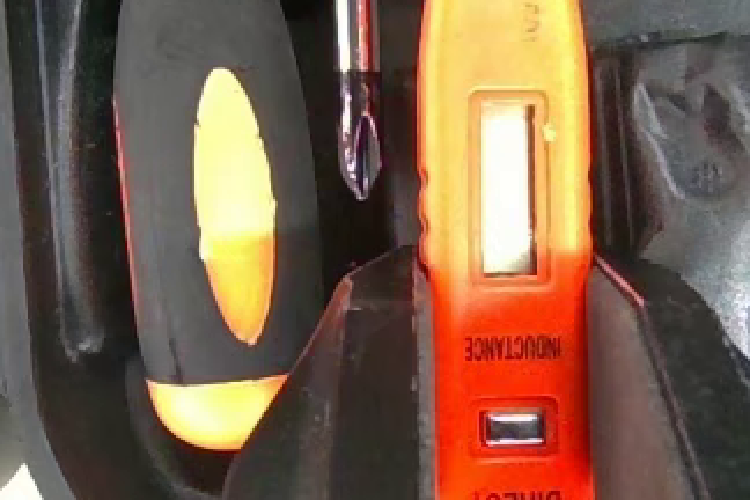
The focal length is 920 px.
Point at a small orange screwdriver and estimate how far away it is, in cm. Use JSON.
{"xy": [501, 135], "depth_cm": 9.0}
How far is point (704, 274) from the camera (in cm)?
10.8
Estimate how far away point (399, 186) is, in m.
0.116
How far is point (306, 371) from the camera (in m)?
0.076
